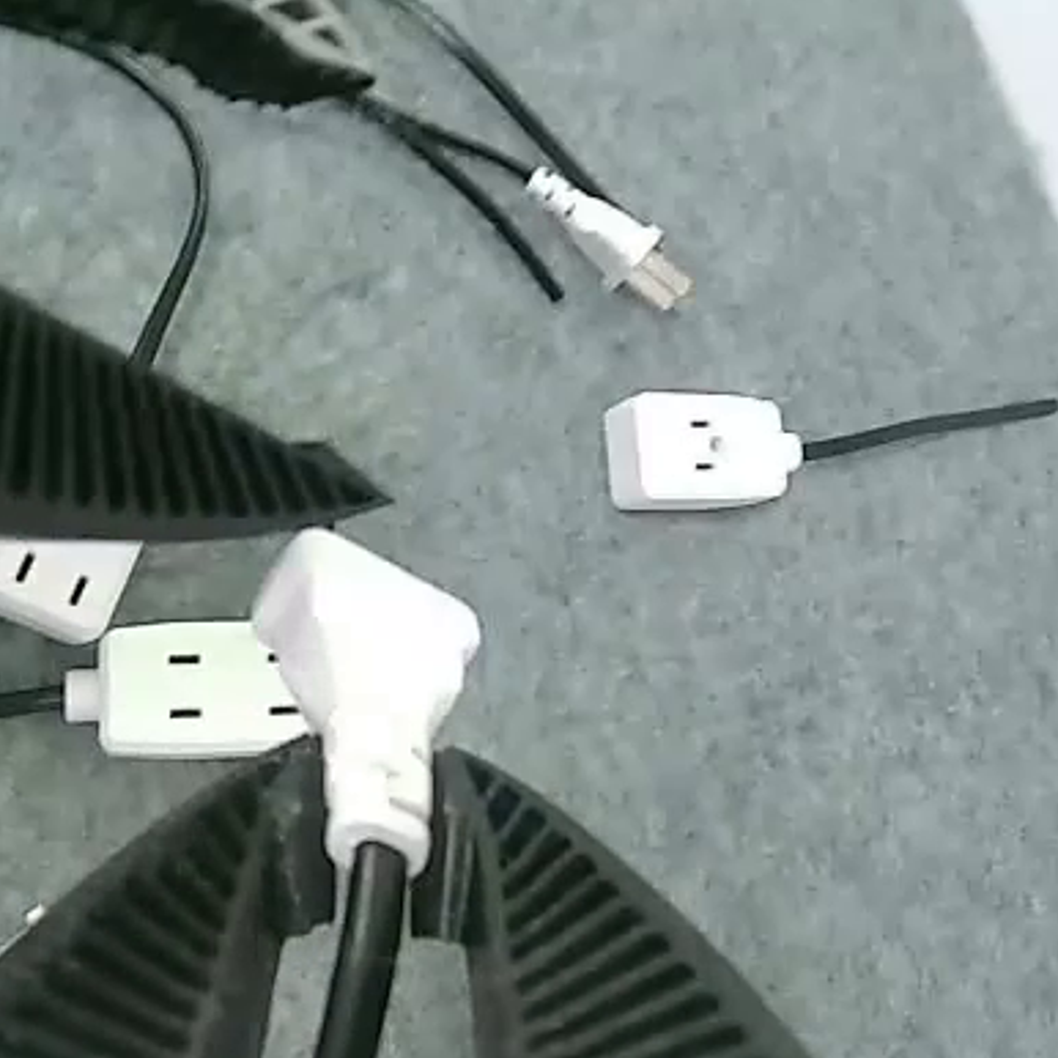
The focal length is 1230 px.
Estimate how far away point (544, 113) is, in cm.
35.6
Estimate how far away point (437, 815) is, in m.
0.123
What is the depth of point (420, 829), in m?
0.120
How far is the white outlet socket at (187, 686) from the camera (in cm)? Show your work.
True span: about 2.9 cm
Edge pixels: (187, 623), (187, 757)
Span in the image = 757 - 623 = 134 px
Depth = focal length * true span / span in the image = 1230 * 2.9 / 134 = 26.6 cm
